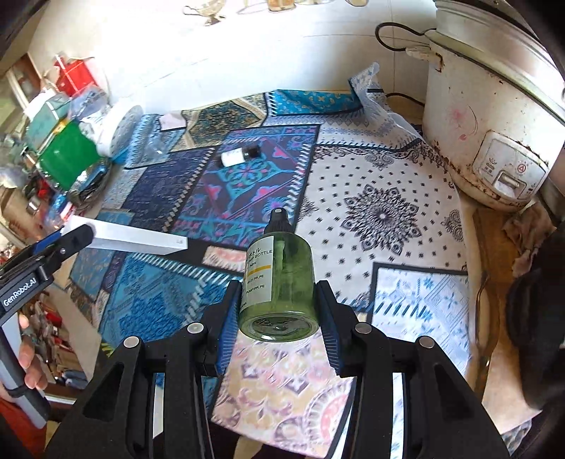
1. How far into the scene is the green plastic pump bottle at column 278, row 278, counting from the camera?
Approximately 9.6 centimetres.
2. Who's farther from the camera here, the surface at column 362, row 310 or the surface at column 117, row 110?
The surface at column 117, row 110.
3. What's the straight distance from the surface at column 362, row 310 over to the surface at column 287, row 360?
Approximately 9.0 centimetres.
